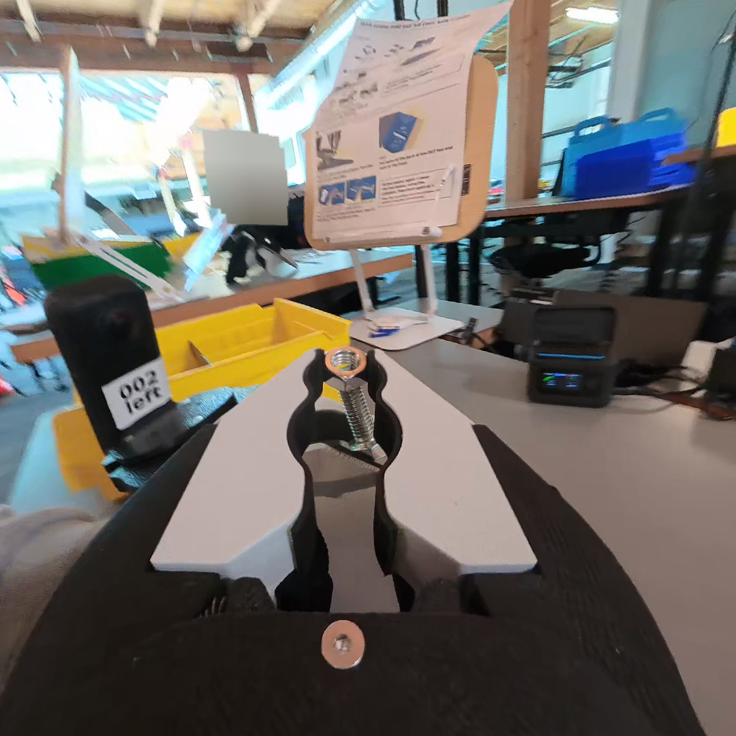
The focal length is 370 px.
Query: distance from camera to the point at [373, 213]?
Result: 64.0 centimetres
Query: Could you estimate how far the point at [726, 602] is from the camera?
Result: 20.3 centimetres
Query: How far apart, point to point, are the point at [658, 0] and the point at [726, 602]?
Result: 440.0 centimetres
